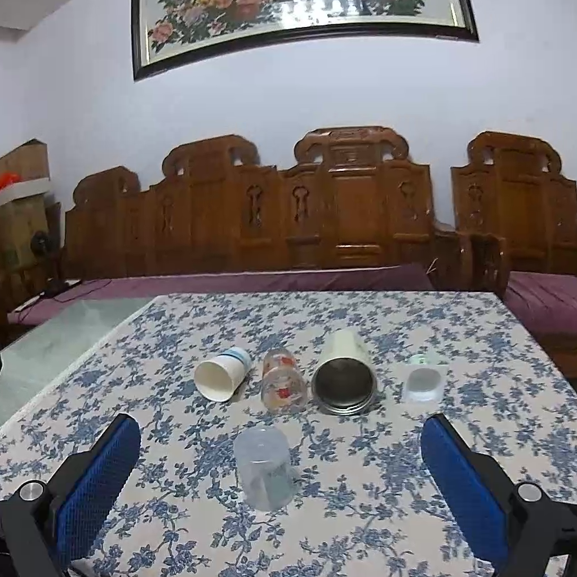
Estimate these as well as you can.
With the photo rotated by one half turn, is the cream steel-lined tumbler to the right or left of the white paper cup at column 222, row 374?
[A] right
[B] left
Answer: B
A bar sliding in from the left side of the image would reach which one last, the white paper cup at column 222, row 374 or the small green-and-white cup at column 424, row 376?
[A] the white paper cup
[B] the small green-and-white cup
Answer: B
